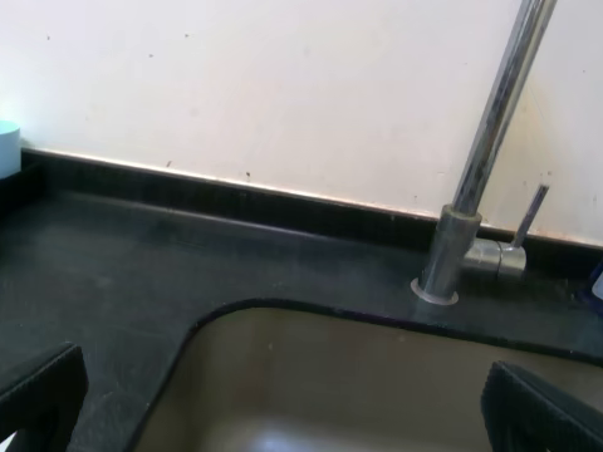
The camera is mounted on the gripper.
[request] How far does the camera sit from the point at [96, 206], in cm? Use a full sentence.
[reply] The point at [96, 206] lies at roughly 48.4 centimeters from the camera.
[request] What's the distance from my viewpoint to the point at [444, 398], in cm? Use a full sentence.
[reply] The point at [444, 398] sits 30.7 centimeters from the camera.
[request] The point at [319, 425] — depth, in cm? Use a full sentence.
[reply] From where the picture was taken, the point at [319, 425] is about 27.1 centimeters away.
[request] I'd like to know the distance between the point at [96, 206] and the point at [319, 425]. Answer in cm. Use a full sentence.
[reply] The distance of the point at [96, 206] from the point at [319, 425] is about 36.9 centimeters.
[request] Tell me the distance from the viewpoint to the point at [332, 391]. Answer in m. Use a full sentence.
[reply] Looking through the camera, the point at [332, 391] is about 0.297 meters away.
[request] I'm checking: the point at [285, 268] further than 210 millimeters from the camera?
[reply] yes
